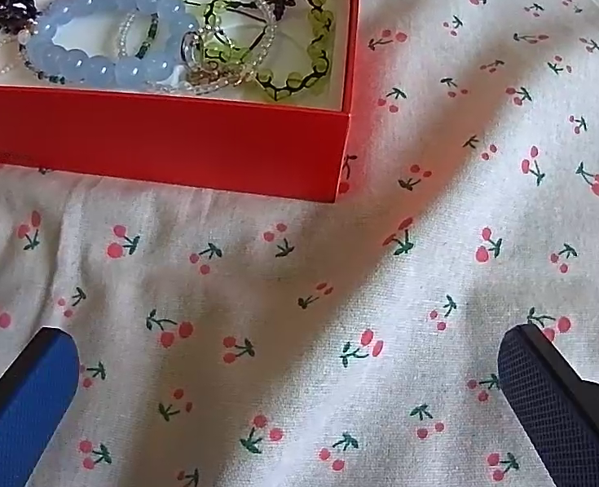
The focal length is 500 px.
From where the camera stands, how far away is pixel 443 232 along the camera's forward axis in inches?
6.77

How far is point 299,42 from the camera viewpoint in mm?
182

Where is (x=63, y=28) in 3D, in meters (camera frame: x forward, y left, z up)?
(0.186, 0.103, 0.091)

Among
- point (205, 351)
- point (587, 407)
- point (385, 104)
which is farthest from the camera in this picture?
point (385, 104)

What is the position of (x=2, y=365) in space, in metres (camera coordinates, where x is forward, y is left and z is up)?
(0.169, 0.116, -0.051)

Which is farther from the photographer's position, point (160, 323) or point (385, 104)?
point (385, 104)

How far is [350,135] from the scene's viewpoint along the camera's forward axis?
0.675ft

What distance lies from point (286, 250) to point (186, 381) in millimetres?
61

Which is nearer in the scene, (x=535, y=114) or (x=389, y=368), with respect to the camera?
(x=389, y=368)

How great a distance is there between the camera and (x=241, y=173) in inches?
7.20

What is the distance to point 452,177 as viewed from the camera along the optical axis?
0.18 meters

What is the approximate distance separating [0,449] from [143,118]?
0.12 metres

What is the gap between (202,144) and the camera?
16.9 centimetres

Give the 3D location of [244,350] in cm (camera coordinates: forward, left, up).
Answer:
(17.4, 1.9, -3.8)

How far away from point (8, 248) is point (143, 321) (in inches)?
2.72

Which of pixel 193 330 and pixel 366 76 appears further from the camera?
pixel 366 76

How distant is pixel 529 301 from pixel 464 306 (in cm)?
2.7

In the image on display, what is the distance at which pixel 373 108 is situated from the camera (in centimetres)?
20.8

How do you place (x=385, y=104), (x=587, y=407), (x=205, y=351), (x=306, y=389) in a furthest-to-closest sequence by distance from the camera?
(x=385, y=104)
(x=205, y=351)
(x=306, y=389)
(x=587, y=407)

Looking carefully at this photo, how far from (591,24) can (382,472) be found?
0.24 m

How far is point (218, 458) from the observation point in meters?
0.15

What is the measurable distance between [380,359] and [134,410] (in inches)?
3.51

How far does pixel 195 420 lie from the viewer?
0.17m
